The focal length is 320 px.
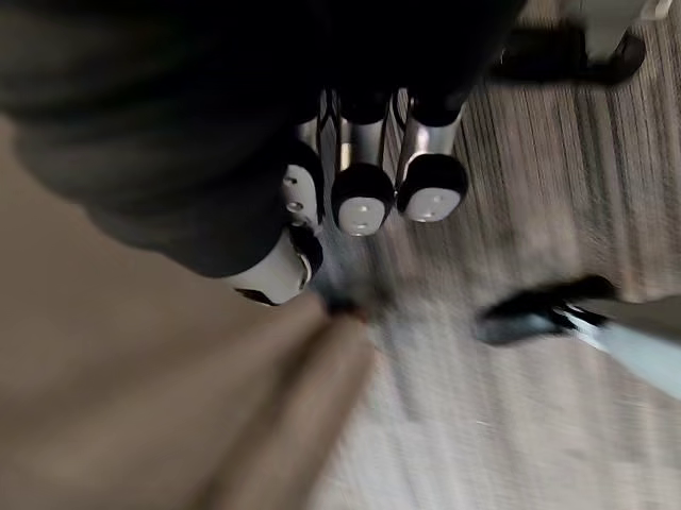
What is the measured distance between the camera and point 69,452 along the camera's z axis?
6.58 inches

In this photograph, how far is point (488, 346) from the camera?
0.619 m

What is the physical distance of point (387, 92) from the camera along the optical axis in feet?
0.284

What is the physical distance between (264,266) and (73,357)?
162 millimetres

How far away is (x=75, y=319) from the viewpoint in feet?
0.633

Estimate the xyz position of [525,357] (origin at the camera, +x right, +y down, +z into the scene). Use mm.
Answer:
(364, 170, 600)

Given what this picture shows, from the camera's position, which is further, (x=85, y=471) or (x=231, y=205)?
(x=85, y=471)

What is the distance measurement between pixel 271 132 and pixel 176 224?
0.032m

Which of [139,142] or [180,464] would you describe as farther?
[180,464]

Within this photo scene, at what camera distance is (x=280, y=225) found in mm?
92

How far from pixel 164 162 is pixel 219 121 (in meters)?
0.014

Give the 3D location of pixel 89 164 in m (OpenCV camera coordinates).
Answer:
(-0.047, -0.020, 0.063)

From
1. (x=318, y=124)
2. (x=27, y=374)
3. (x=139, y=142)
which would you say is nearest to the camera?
(x=139, y=142)

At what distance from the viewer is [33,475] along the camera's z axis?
0.152m

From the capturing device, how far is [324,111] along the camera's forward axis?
109mm

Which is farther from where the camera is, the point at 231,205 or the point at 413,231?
the point at 413,231

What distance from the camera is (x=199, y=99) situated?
64mm

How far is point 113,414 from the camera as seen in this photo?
0.190 metres

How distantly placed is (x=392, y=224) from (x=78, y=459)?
0.535 meters

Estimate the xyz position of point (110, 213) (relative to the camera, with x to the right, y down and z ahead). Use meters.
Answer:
(-0.052, -0.013, 0.076)

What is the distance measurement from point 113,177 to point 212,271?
1.39 inches

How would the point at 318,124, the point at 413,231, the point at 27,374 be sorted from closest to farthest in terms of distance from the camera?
the point at 318,124
the point at 27,374
the point at 413,231

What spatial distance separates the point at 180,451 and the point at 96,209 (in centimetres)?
19.0
